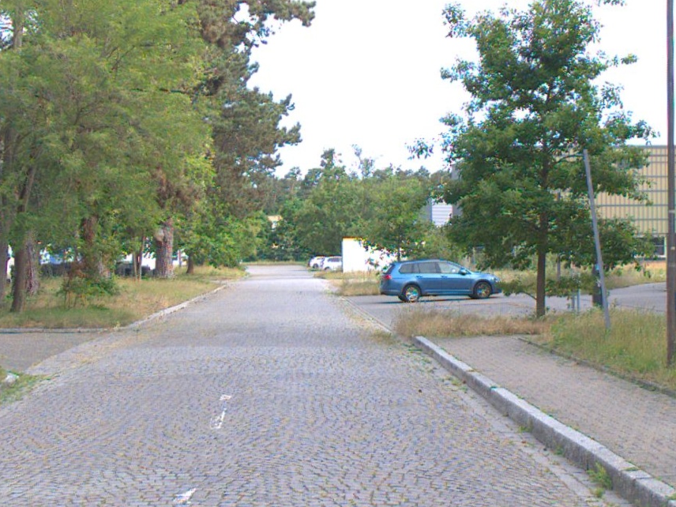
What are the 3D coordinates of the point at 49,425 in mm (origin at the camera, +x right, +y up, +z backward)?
(-2824, -1599, -12466)

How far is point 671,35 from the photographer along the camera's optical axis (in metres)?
14.6

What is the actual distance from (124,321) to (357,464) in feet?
71.6

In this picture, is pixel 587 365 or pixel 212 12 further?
pixel 212 12

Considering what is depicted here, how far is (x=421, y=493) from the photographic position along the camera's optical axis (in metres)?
8.49

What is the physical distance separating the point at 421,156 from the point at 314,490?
60.2ft

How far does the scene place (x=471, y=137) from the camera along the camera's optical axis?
953 inches

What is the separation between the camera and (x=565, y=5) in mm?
26463

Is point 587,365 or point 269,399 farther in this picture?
point 587,365

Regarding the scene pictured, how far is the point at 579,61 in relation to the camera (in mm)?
26177

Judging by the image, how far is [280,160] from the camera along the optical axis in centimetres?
7260

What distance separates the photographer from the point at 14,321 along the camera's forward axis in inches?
1127

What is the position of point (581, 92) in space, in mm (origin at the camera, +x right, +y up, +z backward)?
(5145, 3242, -26960)

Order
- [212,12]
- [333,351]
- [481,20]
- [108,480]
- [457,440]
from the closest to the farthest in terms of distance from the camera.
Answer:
[108,480]
[457,440]
[333,351]
[481,20]
[212,12]

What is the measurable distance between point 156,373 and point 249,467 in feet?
28.2

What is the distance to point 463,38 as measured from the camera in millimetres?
26652

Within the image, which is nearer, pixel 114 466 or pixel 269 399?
pixel 114 466

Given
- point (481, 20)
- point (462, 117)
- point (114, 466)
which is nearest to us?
point (114, 466)

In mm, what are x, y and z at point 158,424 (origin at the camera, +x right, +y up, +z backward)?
(-1697, -1542, -12044)

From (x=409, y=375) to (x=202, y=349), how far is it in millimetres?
5536

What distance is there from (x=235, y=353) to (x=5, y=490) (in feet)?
40.2

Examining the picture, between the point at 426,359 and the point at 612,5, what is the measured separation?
9766 millimetres

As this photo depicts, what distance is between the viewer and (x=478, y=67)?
88.3ft
